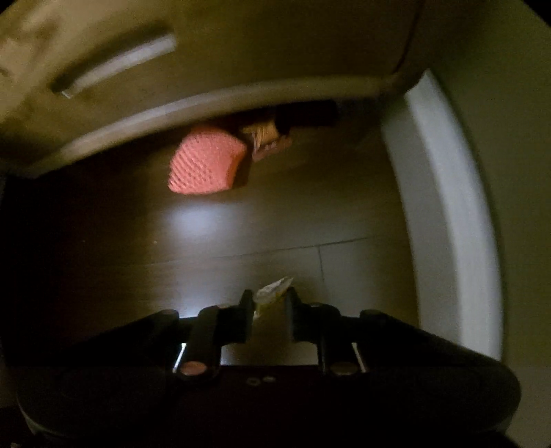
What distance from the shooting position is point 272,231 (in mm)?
300

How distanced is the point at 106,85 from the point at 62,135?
8.5 centimetres

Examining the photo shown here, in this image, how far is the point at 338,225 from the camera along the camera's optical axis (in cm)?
29.5

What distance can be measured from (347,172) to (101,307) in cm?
38.6

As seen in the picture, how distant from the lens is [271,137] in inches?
12.64

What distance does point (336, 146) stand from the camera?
1.033 feet

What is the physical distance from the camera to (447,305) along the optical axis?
0.791 ft

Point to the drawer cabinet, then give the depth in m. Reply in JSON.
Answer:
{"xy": [241, 52], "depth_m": 0.159}

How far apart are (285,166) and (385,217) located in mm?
141

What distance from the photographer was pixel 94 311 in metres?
0.30

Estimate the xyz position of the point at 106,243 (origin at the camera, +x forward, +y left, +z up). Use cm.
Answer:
(32.2, 23.3, -1.5)

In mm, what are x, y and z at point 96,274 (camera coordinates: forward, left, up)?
(315, 248, -60)

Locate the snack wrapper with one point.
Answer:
[272,291]

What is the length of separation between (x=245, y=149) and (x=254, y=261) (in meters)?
0.14

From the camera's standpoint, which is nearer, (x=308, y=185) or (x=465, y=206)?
(x=465, y=206)

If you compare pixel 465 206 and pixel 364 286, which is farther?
pixel 364 286

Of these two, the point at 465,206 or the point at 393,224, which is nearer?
the point at 465,206

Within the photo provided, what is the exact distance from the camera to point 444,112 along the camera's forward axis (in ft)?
0.68

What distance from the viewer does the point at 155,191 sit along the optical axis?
12.89 inches
